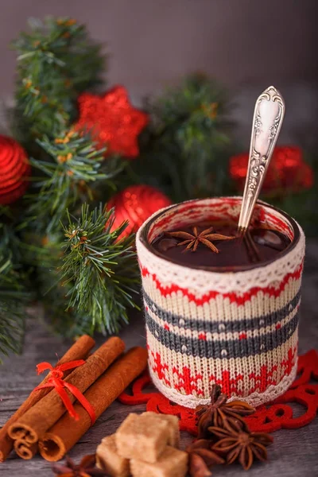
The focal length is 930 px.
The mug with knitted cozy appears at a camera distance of forty-four centimetres.
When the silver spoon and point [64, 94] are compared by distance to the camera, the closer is the silver spoon.
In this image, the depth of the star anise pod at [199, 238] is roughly forty-seven centimetres.
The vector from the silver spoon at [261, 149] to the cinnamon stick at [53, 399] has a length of sixteen centimetres.
